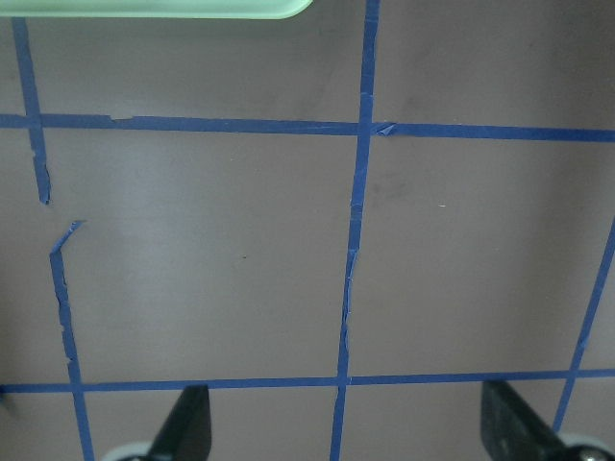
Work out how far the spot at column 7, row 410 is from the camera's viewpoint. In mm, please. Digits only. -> 407
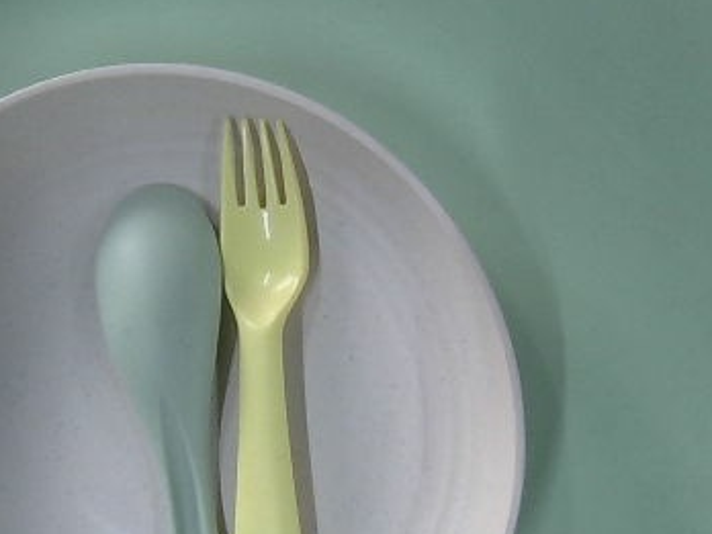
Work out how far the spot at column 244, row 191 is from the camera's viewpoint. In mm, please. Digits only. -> 267
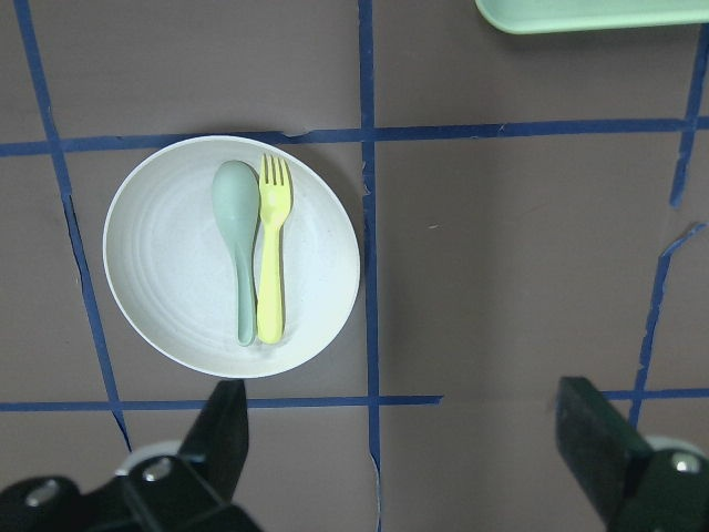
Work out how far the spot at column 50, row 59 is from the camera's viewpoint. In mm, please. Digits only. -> 371
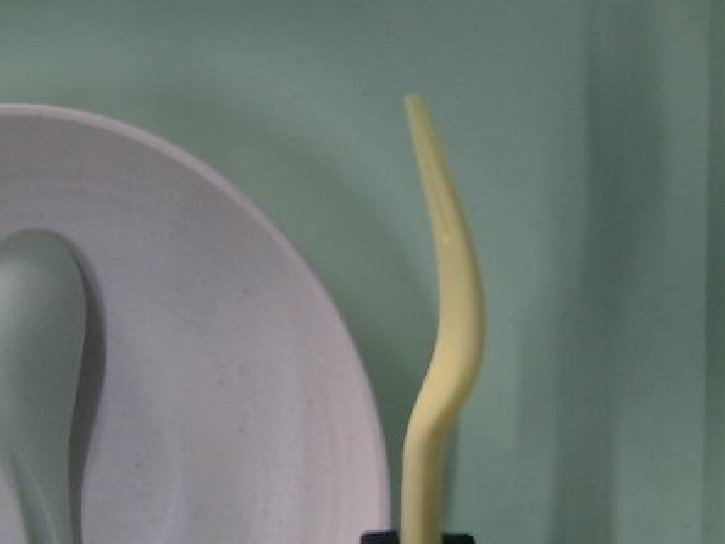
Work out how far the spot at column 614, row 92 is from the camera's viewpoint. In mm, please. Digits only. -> 200
